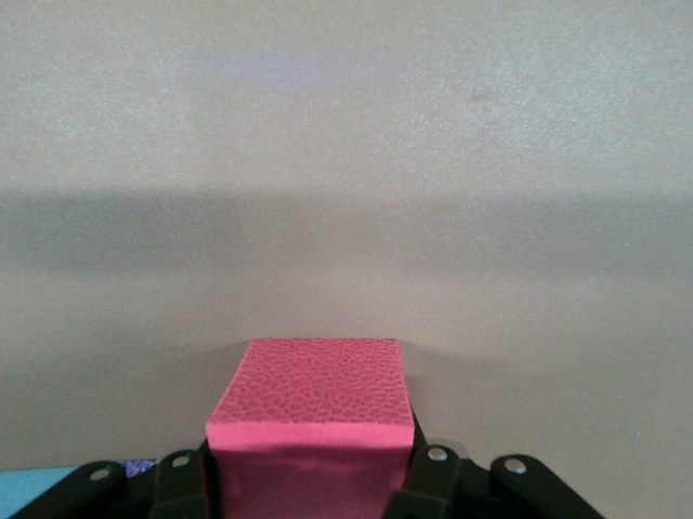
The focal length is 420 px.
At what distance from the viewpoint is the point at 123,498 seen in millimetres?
103

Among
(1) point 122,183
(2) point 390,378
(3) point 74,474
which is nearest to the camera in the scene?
(3) point 74,474

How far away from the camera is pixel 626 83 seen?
0.488 feet

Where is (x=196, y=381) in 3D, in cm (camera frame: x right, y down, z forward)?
(-6.3, 5.0, 17.3)

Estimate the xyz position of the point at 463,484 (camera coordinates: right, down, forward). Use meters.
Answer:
(0.029, 0.057, 0.105)

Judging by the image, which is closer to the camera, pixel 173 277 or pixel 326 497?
pixel 326 497

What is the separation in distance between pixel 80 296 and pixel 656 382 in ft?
0.785

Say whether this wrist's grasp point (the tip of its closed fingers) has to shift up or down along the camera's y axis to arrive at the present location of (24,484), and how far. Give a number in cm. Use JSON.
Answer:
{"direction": "down", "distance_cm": 3.3}

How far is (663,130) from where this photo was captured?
0.500ft

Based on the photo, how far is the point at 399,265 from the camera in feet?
0.533

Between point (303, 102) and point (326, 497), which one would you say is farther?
point (303, 102)

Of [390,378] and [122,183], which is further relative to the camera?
[122,183]

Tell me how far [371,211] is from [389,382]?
0.207 ft

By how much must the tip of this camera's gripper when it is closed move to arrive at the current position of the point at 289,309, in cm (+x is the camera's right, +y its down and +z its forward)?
(-1.3, -4.1, 0.2)

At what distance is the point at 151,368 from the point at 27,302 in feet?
0.178

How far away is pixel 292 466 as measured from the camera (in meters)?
0.111

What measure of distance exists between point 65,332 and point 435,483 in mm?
154

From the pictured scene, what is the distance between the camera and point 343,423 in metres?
0.108

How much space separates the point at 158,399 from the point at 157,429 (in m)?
0.015

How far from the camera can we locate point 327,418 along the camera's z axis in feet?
0.361

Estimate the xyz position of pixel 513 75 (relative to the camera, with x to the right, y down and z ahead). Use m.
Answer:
(0.058, -0.066, 0.148)

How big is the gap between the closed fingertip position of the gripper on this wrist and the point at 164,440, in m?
0.073

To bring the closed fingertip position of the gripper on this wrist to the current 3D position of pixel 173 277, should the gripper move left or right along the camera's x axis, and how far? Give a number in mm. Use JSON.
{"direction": "left", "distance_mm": 58}

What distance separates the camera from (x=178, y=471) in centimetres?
10.7

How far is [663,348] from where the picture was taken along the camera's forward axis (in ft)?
0.563

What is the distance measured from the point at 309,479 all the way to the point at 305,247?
0.265 feet

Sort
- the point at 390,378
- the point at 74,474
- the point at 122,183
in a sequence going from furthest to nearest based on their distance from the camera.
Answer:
the point at 122,183, the point at 390,378, the point at 74,474
